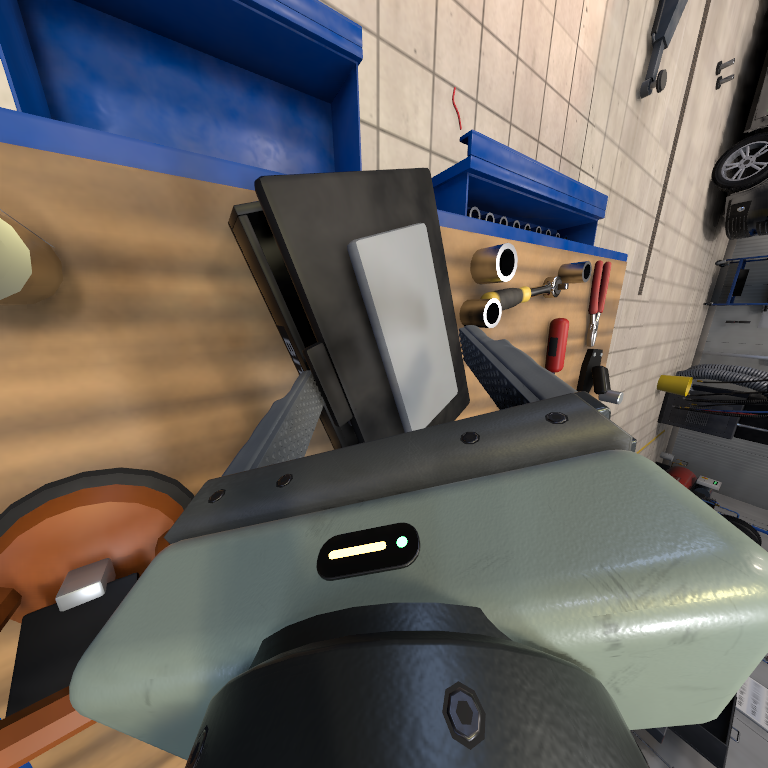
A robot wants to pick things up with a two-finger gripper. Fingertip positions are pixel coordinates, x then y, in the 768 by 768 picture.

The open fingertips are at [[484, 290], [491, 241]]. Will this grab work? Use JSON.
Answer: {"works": true}

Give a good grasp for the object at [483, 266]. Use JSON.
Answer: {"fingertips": [[486, 238], [487, 291]]}

